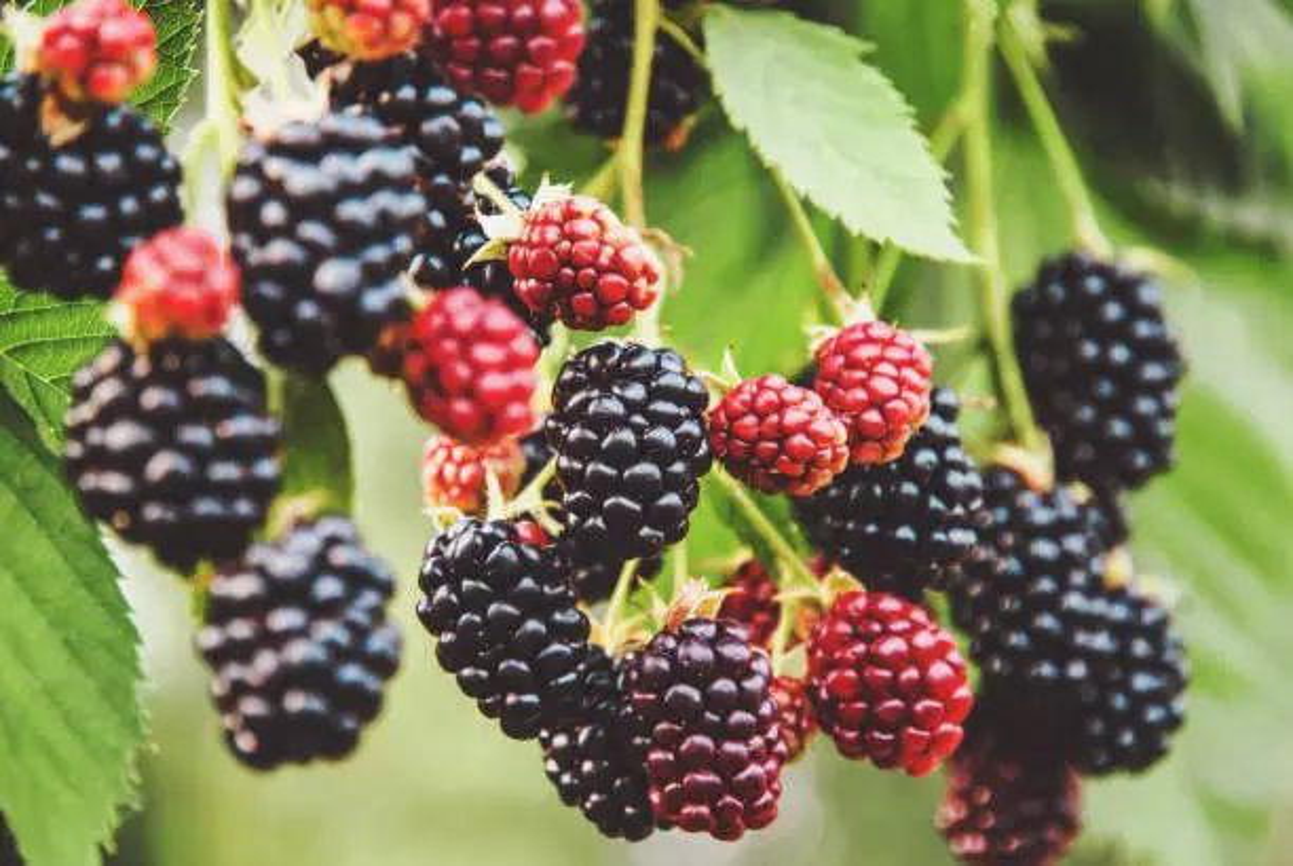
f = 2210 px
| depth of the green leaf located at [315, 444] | 20.6 centimeters |
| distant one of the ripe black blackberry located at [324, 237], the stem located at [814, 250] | the stem |
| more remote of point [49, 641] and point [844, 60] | point [844, 60] |
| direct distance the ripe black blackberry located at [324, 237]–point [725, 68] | 8.5 centimeters |
